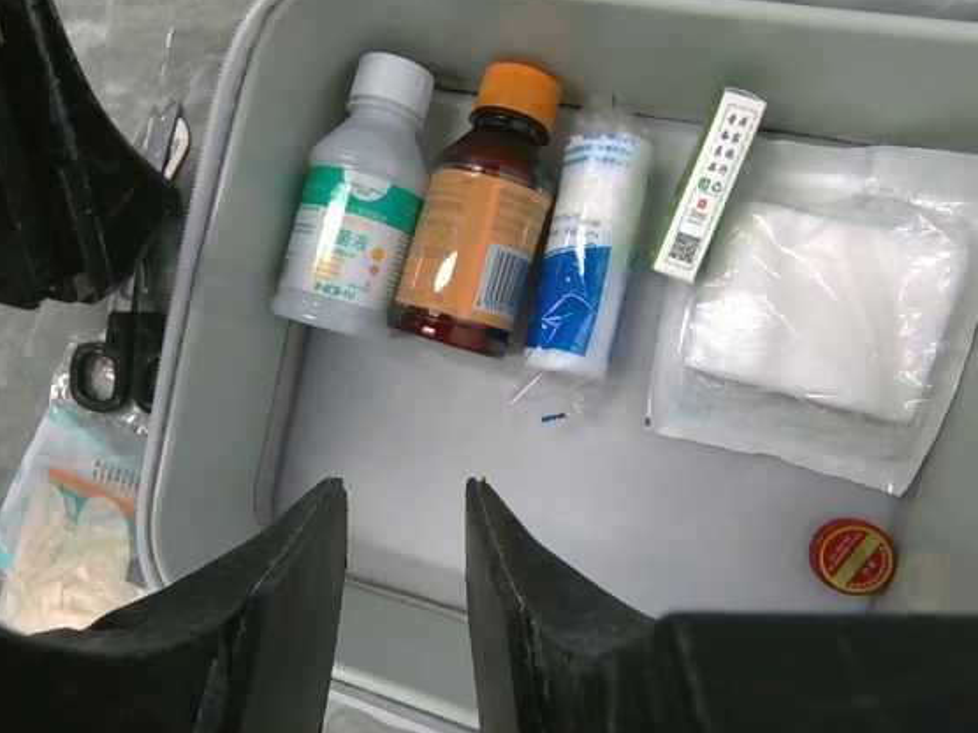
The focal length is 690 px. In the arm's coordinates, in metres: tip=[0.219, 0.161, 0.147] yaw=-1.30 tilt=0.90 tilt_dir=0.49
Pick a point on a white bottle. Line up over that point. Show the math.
White bottle: at (366, 185)
Going straight down, the gripper lands at: (507, 454)
Error right in the image ≈ -0.041 m
Error up in the image ≈ 0.095 m
Image right, in the arm's axes = (cos(yaw), sin(yaw)) = (cos(-1.30), sin(-1.30)) = (0.267, -0.964)
Image up, in the arm's axes = (-sin(yaw), cos(yaw)) = (0.964, 0.267)
Move = error right · image right + error up · image up = -0.041 · (0.267, -0.964) + 0.095 · (0.964, 0.267) = (0.081, 0.065) m
Goal = tip + move = (0.219, 0.161) + (0.081, 0.065) = (0.300, 0.226) m
Length of the move = √(0.081² + 0.065²) = 0.104 m
Lined up to begin with (within 0.02 m)? 0.104 ≥ 0.02, so no
